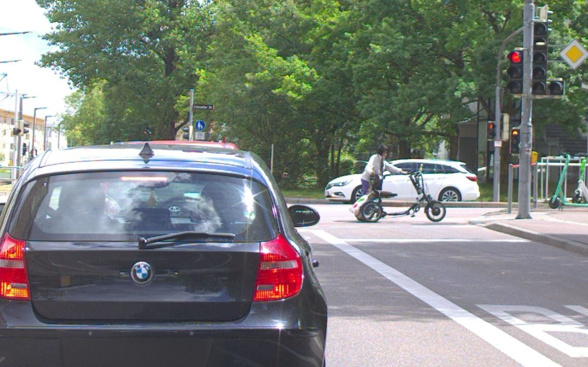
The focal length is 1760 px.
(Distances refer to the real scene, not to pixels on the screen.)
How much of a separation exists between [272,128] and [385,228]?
46.4 metres

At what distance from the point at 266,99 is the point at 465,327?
194 ft

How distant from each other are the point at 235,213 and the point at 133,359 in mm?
1687

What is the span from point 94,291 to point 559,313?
8.62 m

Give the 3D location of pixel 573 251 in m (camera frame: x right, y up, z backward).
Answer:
(3.79, -0.92, -24.08)

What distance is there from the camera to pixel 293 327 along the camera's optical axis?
776 cm

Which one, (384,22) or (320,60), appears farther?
(320,60)

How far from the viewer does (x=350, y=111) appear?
73220 millimetres

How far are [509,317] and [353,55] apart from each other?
52336 millimetres

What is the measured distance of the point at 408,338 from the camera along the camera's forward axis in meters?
13.2

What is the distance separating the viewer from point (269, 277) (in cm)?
758

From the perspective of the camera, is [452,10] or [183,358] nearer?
[183,358]

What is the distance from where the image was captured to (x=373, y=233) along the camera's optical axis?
2788 centimetres

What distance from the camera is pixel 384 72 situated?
61789 mm

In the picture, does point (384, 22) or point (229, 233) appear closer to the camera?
point (229, 233)

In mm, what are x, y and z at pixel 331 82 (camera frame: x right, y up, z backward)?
(1425, 3809, -66815)

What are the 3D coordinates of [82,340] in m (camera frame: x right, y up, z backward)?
(-0.91, -0.67, -7.52)

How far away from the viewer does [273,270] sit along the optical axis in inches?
306

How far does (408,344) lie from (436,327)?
1.13m

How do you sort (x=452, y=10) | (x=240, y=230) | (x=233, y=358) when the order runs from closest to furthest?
(x=233, y=358) → (x=240, y=230) → (x=452, y=10)

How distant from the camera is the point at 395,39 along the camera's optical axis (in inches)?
2382

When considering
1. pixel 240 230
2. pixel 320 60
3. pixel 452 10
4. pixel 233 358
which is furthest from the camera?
pixel 320 60

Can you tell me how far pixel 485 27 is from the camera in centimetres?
5951
